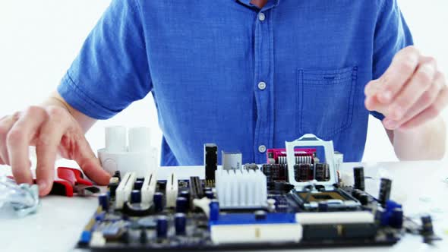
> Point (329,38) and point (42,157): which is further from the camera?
point (329,38)
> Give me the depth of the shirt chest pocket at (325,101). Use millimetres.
1174 millimeters
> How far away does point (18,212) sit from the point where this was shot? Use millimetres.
815 millimeters
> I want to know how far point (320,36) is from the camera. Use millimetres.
1158 millimeters
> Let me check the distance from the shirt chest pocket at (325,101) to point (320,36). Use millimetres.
104 millimeters
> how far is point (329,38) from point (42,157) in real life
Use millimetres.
507 millimeters
